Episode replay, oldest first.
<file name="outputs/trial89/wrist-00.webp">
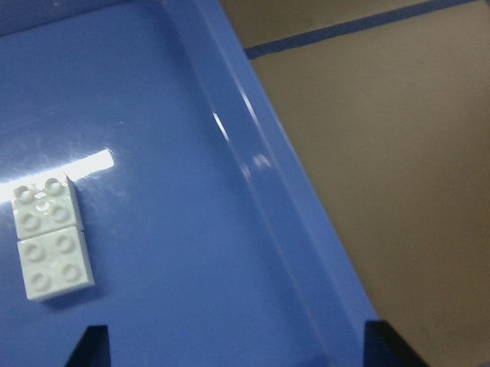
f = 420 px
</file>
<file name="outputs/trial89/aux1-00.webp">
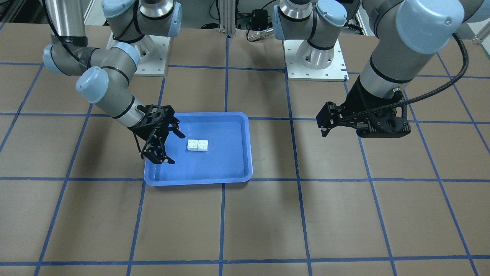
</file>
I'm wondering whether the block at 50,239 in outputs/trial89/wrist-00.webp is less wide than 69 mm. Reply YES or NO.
YES.
